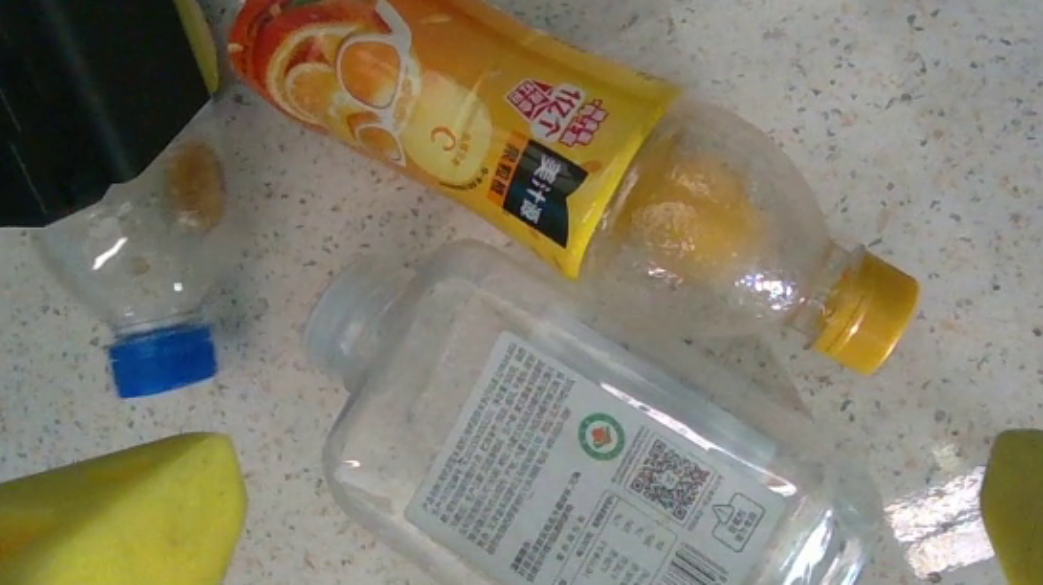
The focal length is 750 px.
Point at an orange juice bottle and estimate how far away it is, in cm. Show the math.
Pixel: (661, 201)
Opposite edges: (525, 244), (630, 69)
Apparent size = √((630 - 525)² + (244 - 69)²) = 204 px
Actual size ≈ 5.5 cm
Distance from the camera = focal length · actual size / apparent size = 750 · 5.5 / 204 = 20.2 cm
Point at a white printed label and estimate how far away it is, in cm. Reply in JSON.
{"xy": [559, 488], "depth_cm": 19.6}
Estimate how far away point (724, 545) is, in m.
0.186
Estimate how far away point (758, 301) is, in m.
0.189
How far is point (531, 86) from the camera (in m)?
0.197
